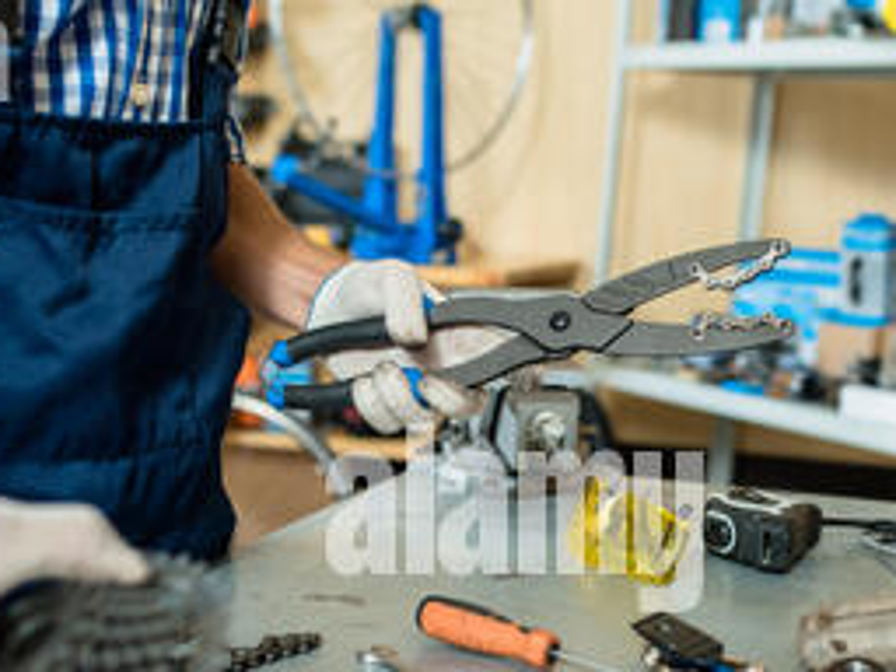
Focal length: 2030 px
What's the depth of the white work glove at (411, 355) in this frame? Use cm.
The depth is 116.7 cm.

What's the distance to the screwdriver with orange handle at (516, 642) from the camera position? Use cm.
I'd estimate 95.8 cm.

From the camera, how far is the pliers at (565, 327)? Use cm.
109.3 cm or so.

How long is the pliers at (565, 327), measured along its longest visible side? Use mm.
Approximately 280 mm.

